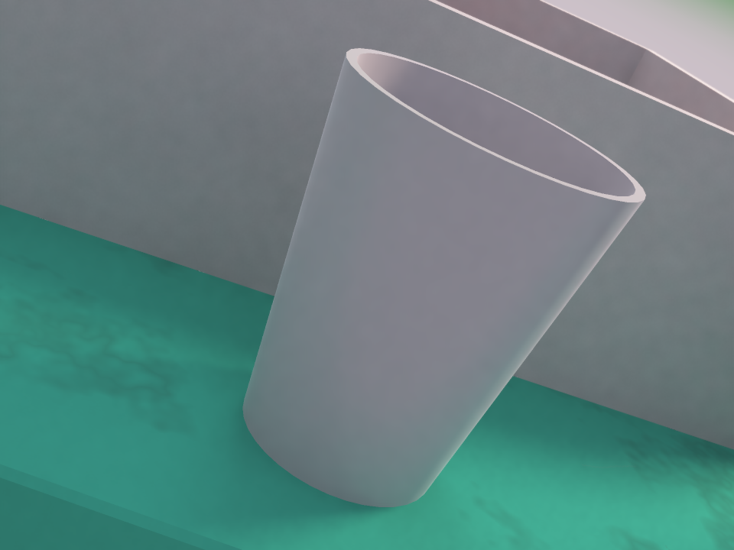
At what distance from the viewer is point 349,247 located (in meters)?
0.26

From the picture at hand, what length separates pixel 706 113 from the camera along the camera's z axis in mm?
577

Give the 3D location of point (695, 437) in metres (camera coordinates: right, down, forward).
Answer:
(0.139, 0.069, 0.439)

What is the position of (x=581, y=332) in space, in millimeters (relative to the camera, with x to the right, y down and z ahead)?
(85, 23, 409)

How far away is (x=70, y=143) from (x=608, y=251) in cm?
20.1

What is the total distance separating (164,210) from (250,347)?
0.202 feet

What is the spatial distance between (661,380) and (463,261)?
0.681 ft

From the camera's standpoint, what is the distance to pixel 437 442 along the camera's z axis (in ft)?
0.92

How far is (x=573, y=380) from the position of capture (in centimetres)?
41.8

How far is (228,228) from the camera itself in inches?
14.57

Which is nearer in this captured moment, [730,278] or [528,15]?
[730,278]

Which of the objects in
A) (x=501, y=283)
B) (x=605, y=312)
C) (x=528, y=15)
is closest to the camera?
(x=501, y=283)

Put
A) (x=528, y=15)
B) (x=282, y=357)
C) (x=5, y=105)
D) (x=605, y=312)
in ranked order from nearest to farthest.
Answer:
1. (x=282, y=357)
2. (x=5, y=105)
3. (x=605, y=312)
4. (x=528, y=15)

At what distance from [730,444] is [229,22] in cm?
27.5

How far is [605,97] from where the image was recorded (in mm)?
368

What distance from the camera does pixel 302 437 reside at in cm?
27.9

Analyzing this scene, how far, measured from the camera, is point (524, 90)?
36.3cm

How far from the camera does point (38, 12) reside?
33.0cm

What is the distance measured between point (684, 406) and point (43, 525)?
0.28 m

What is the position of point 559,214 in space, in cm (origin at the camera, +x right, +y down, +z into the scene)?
(4.5, -1.4, 24.3)

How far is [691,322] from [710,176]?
6.2cm

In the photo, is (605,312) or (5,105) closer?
(5,105)

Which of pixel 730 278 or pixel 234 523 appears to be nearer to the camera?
pixel 234 523
